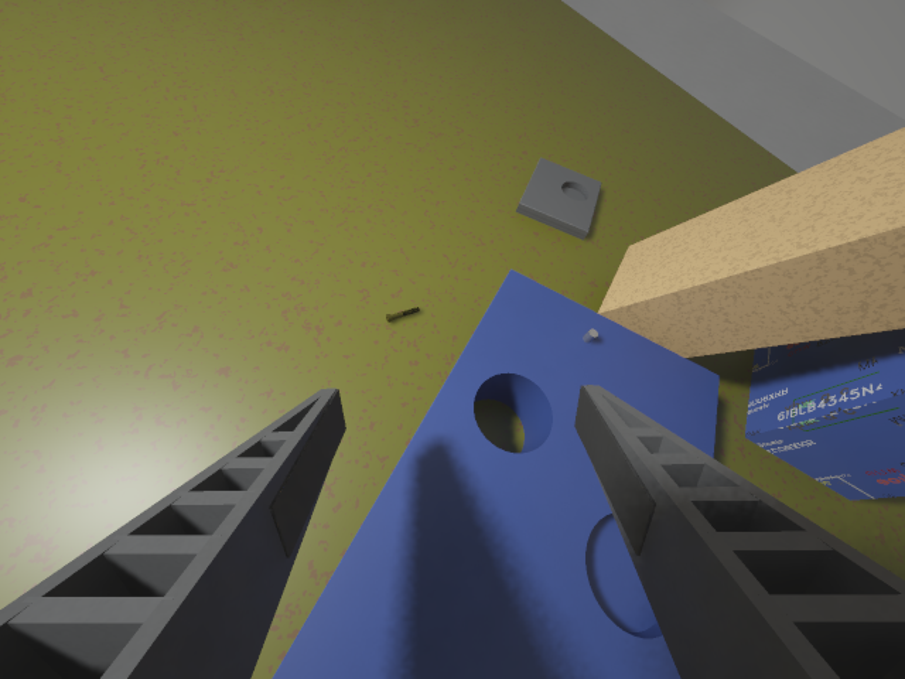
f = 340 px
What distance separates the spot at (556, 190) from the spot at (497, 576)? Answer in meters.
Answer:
0.26
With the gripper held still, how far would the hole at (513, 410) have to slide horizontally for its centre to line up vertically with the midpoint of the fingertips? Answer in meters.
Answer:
0.03
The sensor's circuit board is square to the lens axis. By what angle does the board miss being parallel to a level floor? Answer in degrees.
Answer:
31
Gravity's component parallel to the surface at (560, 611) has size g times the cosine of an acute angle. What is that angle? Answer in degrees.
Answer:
90
